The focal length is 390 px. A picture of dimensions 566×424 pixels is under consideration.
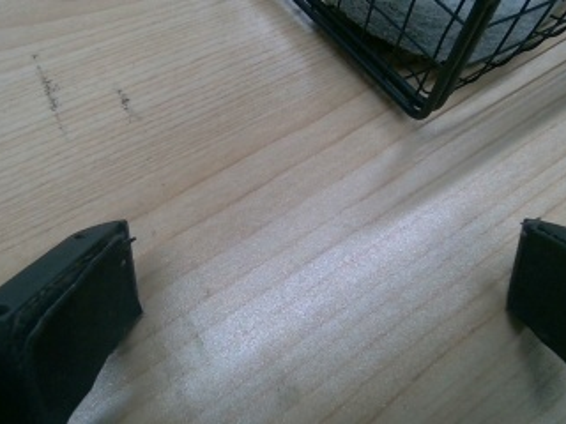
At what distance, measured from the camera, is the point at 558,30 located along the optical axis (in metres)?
0.137

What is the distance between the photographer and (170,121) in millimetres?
125

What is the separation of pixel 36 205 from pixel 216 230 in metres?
0.054

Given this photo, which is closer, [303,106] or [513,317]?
[513,317]

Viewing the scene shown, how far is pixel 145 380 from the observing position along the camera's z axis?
91mm

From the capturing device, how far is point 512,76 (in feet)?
0.432

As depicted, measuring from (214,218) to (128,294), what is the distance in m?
0.035

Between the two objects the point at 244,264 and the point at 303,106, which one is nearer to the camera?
the point at 244,264

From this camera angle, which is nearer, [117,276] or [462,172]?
[117,276]

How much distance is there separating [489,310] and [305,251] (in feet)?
0.160

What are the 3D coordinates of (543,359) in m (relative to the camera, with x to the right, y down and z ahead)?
(0.063, 0.035, 0.092)

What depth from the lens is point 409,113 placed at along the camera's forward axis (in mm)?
116

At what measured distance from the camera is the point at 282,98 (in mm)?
129

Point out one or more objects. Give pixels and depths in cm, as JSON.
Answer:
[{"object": "table", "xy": [259, 221], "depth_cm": 10.9}]

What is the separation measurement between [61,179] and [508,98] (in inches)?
5.73

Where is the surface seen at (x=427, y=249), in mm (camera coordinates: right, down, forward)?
(39, 10, 104)

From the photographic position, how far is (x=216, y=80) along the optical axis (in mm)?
132

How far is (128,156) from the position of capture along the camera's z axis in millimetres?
119
